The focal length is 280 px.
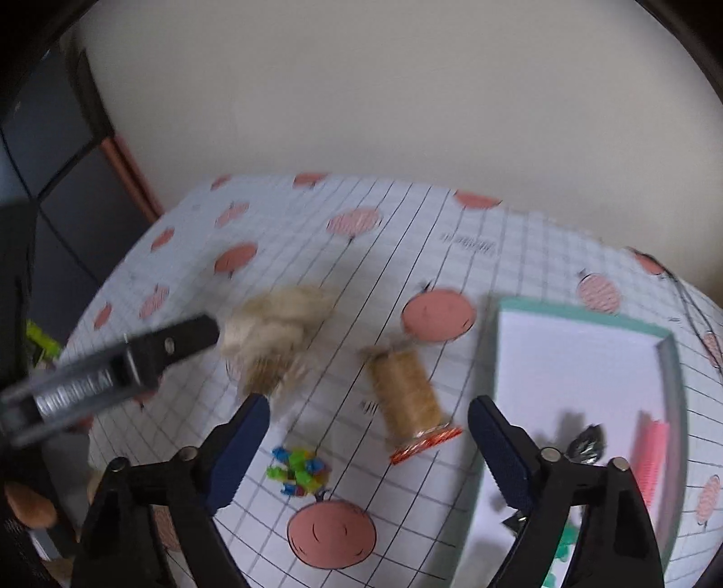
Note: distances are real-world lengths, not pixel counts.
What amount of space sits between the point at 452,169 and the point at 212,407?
46.2 cm

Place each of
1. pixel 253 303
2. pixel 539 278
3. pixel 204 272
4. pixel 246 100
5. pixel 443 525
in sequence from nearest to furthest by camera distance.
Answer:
pixel 443 525 → pixel 253 303 → pixel 539 278 → pixel 204 272 → pixel 246 100

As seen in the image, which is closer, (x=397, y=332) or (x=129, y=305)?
(x=397, y=332)

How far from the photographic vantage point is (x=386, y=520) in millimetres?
169

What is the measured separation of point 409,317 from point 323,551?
0.22 m

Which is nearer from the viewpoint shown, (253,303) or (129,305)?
(253,303)

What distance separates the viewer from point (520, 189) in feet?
1.15

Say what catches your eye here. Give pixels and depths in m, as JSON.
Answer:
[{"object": "teal-rimmed white tray", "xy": [588, 318], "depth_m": 0.204}, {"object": "black binder clip", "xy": [588, 443], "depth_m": 0.140}, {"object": "tan pack", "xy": [407, 399], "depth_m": 0.198}, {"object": "pushpins", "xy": [298, 470], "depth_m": 0.166}]

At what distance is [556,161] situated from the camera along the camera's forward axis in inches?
11.16

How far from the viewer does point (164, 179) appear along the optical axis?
0.87 m

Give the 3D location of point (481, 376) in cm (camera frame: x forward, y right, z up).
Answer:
(22.1, 9.8, -4.9)

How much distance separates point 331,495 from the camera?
0.19 m

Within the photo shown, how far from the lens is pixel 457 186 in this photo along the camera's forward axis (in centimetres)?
39.8

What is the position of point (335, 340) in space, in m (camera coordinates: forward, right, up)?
(0.265, -0.031, -0.020)

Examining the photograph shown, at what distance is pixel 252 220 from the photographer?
0.42 metres

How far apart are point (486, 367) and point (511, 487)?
166 mm

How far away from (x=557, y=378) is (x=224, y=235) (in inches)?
19.70

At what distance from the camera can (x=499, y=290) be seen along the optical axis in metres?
0.27
